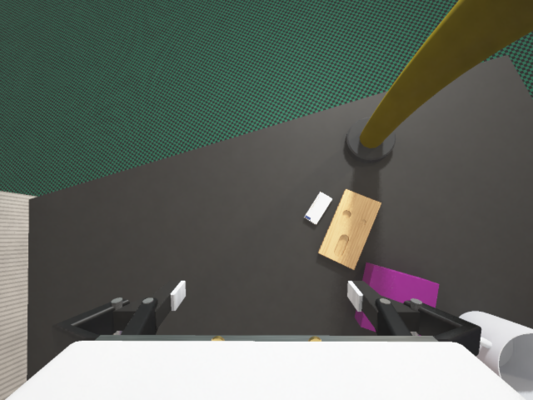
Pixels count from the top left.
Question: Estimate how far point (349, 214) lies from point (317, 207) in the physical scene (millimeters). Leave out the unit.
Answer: 61

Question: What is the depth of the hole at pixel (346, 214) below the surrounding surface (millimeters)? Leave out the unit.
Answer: 6

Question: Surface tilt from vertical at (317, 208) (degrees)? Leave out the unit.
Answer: 90

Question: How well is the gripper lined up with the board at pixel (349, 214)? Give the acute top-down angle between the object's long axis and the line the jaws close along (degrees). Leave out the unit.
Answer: 65

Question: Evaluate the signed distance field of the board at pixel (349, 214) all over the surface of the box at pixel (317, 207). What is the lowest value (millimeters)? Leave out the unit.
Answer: 15

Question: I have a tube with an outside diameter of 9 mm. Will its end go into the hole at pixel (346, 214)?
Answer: yes

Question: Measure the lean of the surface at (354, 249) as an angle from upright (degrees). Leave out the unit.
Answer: 90

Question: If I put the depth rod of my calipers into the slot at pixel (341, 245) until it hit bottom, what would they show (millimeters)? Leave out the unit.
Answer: 7

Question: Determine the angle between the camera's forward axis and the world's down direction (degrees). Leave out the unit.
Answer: 14

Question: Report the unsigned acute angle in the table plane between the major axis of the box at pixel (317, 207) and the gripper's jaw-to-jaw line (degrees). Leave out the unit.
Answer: 57

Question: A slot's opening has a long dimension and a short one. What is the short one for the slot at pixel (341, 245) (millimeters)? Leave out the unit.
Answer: 17

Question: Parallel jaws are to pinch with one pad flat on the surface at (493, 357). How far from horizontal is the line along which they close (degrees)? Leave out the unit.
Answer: 1

